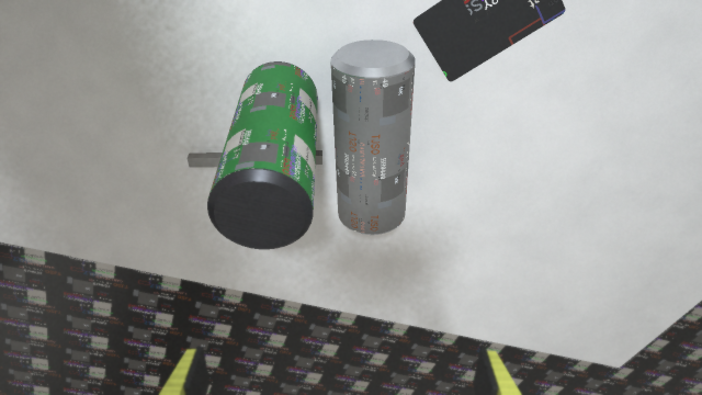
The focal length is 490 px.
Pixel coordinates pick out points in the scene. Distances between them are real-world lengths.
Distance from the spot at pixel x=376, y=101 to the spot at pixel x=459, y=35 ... 0.081 m
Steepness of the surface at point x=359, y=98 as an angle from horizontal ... 22°
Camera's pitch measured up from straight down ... 39°
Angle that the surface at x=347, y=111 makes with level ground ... 42°
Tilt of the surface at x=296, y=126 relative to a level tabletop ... 90°
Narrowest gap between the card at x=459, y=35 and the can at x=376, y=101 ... 0.016 m
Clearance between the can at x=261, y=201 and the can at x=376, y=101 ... 0.011 m
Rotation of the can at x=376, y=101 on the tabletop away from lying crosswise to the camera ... 89°
